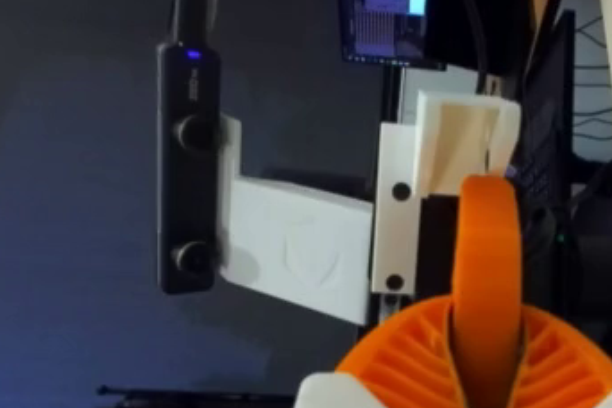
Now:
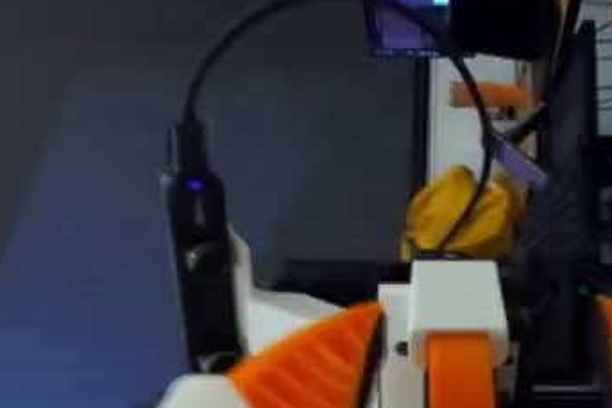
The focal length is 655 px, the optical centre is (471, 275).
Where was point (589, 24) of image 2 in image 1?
[570, 13]
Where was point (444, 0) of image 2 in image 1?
[420, 12]
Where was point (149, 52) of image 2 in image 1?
[114, 42]
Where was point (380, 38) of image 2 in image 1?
[353, 43]
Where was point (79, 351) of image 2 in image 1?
[13, 340]
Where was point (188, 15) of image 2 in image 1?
[158, 9]
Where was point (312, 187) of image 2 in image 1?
hidden
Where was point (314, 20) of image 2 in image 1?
[286, 25]
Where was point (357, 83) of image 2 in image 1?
[326, 90]
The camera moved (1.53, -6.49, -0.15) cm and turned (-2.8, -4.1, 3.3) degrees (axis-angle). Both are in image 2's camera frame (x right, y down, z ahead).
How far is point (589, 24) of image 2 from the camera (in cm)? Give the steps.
In image 1: (570, 13)
Lens distortion: small
With the camera's turn undone = (570, 13) rotated by (2.8, 4.1, -3.3) degrees = (604, -35)
Disparity in y = -35 - 24 = -59 px
Pixels from centre = -35 - 275 = -310 px
Depth = (focal length · move down - pixels from centre · move ahead) / disparity = (655 · (-6.49) - (-310) · (-0.15)) / (-59) = (-4250.95 - 46.5) / (-59) = -4297.45 / (-59) = 72.8 cm
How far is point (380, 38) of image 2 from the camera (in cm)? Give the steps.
In image 1: (353, 43)
Lens distortion: small
With the camera's turn undone = (353, 43) rotated by (2.8, 4.1, -3.3) degrees = (385, 15)
Disparity in y = 15 - 38 = -23 px
Pixels from centre = 15 - 275 = -260 px
Depth = (focal length · move down - pixels from centre · move ahead) / disparity = (655 · (-6.49) - (-260) · (-0.15)) / (-23) = (-4250.95 - 39) / (-23) = -4289.95 / (-23) = 186.5 cm
